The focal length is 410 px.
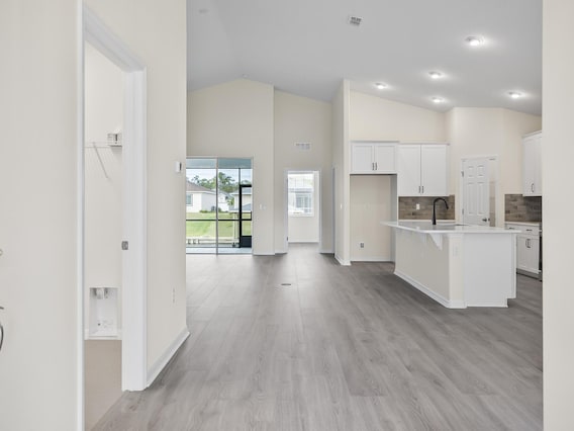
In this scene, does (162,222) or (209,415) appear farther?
(162,222)

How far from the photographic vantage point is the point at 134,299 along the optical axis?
8.66 feet

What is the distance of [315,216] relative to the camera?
508 inches

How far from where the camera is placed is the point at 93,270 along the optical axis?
3.67 meters

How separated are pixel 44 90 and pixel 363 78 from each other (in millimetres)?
7004

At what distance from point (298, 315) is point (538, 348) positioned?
223cm

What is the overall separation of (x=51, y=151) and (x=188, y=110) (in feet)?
29.1

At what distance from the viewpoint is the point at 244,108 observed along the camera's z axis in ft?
32.9

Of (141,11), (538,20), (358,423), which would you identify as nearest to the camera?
(358,423)

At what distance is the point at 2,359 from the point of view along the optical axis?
50.0 inches

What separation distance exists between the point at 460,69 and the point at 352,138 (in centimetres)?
291

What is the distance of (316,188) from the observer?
12.7 meters

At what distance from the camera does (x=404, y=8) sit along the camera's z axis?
4.88 m

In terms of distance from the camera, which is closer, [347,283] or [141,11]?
[141,11]

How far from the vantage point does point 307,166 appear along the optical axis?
34.1 ft

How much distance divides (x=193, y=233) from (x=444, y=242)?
6.73m

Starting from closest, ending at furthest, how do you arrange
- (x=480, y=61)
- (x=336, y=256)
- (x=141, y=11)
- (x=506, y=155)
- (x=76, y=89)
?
1. (x=76, y=89)
2. (x=141, y=11)
3. (x=480, y=61)
4. (x=506, y=155)
5. (x=336, y=256)

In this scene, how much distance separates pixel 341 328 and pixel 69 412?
2744 mm

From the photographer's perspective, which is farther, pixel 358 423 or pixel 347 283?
pixel 347 283

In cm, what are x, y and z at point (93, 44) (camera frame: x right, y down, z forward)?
(-105, -93, 221)

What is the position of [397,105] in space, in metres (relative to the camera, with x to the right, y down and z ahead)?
(2.38, -2.36, 8.84)

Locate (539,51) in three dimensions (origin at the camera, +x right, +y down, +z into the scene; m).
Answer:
(3.19, -2.08, 5.22)

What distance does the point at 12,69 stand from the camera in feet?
4.40
